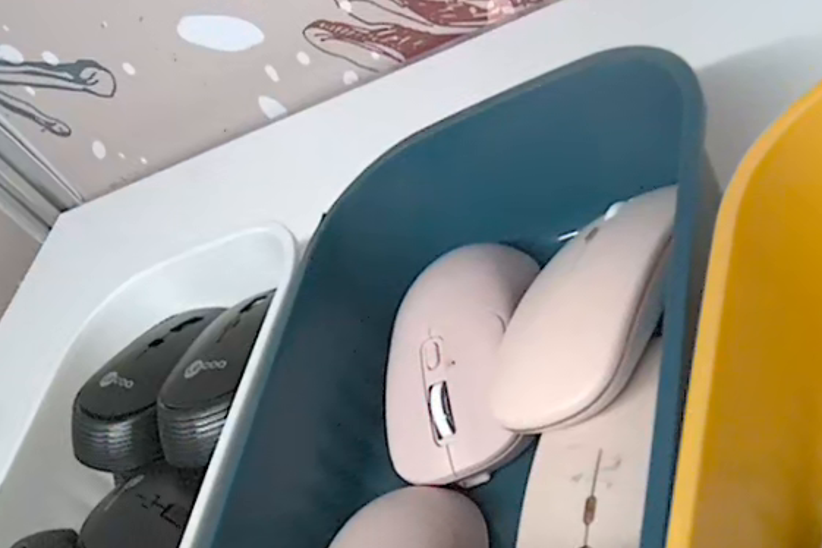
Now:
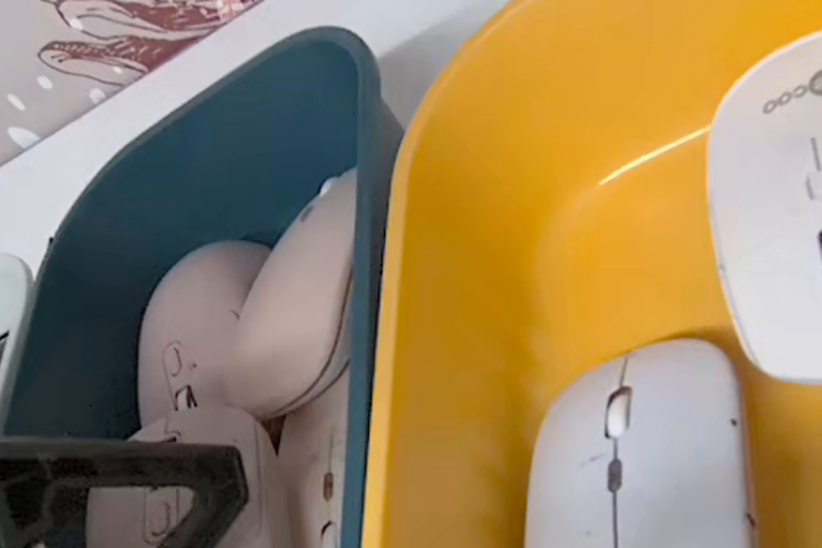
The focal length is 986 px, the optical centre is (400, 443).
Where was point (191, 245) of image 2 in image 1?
[456, 242]
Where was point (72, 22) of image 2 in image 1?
[342, 4]
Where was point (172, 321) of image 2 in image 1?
[431, 315]
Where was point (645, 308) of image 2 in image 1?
out of view
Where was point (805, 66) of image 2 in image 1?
out of view
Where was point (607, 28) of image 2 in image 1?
out of view
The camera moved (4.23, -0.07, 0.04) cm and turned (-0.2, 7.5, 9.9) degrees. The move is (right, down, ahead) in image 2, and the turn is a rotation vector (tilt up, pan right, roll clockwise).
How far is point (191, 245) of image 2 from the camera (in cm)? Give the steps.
Same point in image 1: (456, 242)
Lens distortion: small, but non-square pixels can throw off triangulation
Depth by eye ≈ 40.6 cm
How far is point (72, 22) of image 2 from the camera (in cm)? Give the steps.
Same point in image 1: (342, 4)
Lens distortion: small, but non-square pixels can throw off triangulation
Depth by eye ≈ 60.6 cm
